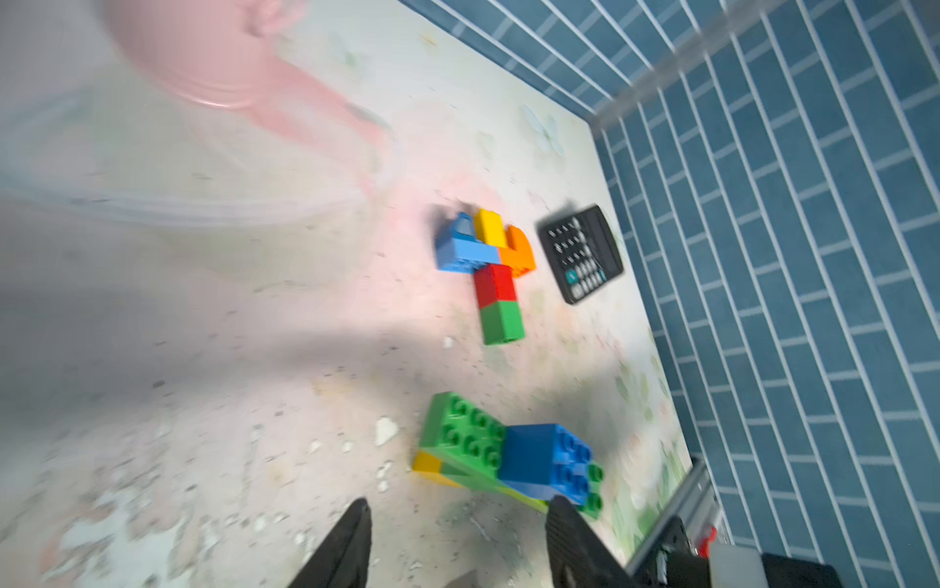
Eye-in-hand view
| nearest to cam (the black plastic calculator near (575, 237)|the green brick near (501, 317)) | the green brick |
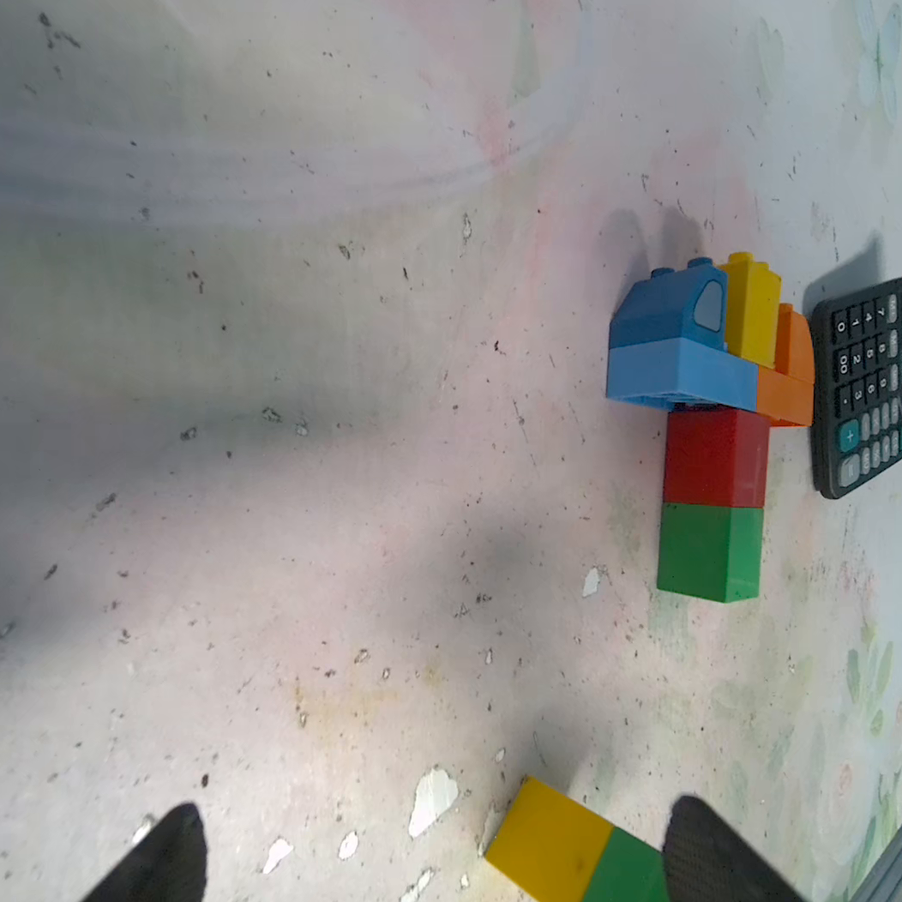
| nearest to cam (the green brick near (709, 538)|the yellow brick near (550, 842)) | the yellow brick |
